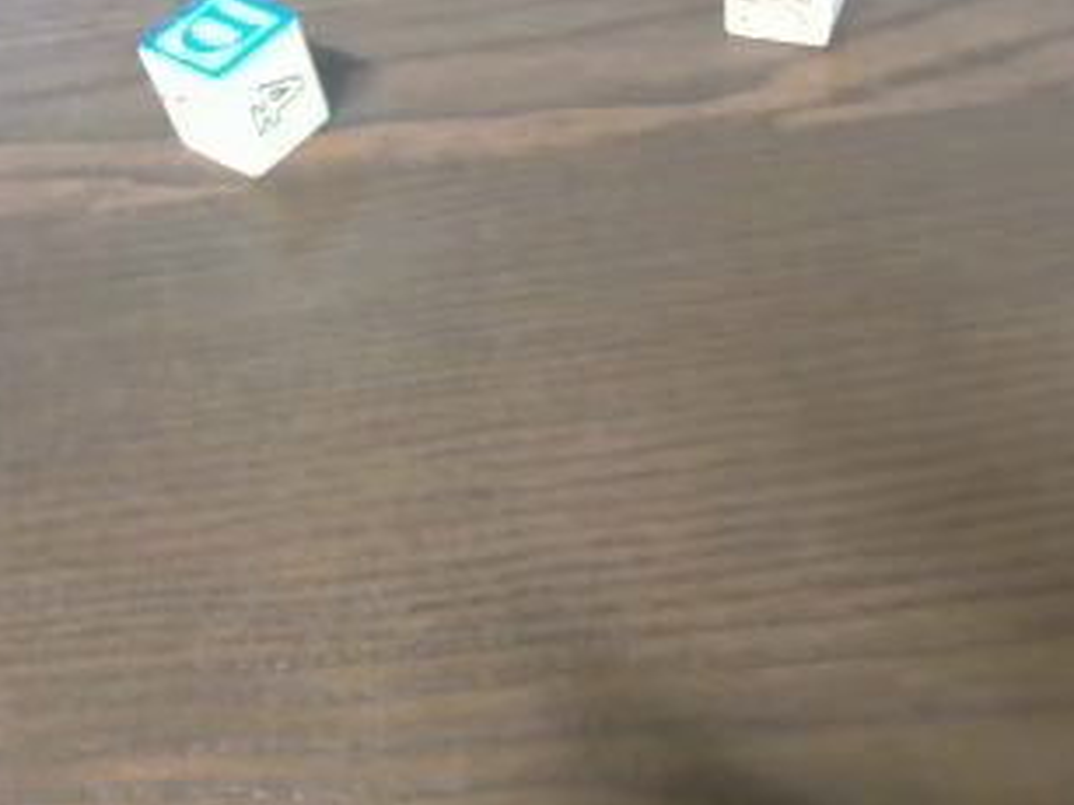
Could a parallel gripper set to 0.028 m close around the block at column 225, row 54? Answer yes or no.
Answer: no
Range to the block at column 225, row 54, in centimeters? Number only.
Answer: 27.5
